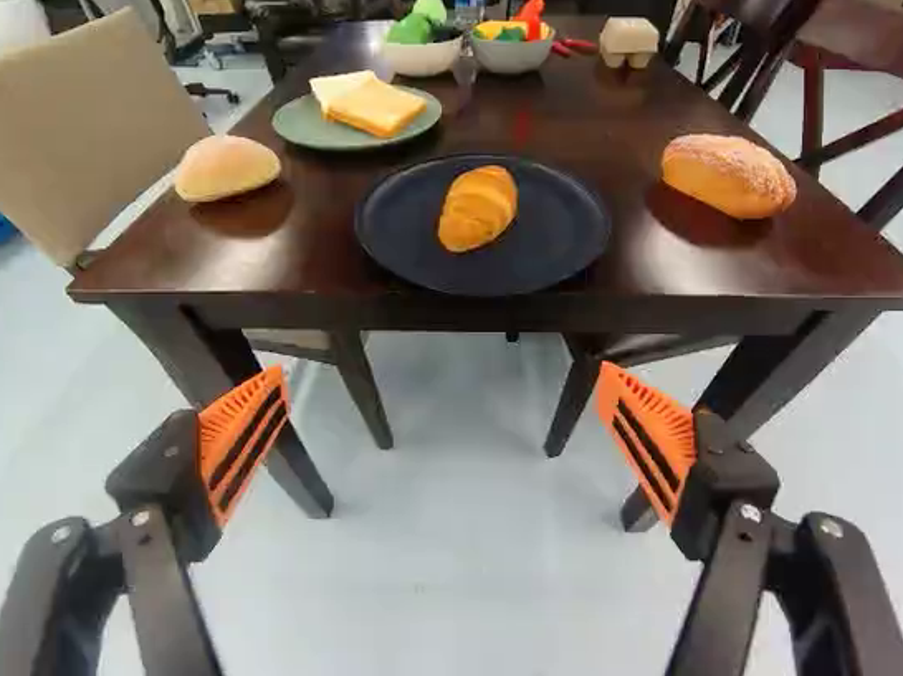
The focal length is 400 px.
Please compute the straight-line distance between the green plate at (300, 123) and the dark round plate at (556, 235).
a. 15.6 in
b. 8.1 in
a. 15.6 in
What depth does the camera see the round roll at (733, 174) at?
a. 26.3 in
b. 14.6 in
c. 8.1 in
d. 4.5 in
b. 14.6 in
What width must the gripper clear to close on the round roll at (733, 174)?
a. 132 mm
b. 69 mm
b. 69 mm
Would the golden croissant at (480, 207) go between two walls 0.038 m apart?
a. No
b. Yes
a. No
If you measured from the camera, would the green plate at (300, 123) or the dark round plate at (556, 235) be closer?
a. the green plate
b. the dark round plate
b. the dark round plate
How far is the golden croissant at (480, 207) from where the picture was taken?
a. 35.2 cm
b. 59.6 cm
a. 35.2 cm
